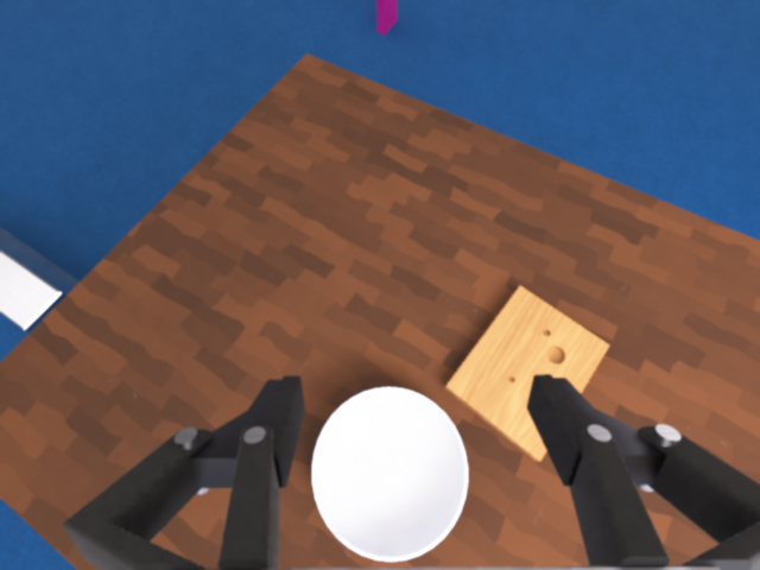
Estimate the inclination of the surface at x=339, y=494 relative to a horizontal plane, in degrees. 40 degrees
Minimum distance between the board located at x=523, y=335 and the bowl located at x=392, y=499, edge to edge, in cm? 4 centimetres
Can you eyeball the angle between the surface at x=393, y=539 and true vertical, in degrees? 41 degrees
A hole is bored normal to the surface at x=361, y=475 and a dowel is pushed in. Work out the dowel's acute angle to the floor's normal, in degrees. 2 degrees
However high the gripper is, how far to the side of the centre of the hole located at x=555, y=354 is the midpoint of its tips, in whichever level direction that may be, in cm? 23 centimetres
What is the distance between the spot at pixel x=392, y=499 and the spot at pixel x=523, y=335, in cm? 26 centimetres
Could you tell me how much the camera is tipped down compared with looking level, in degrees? 67 degrees
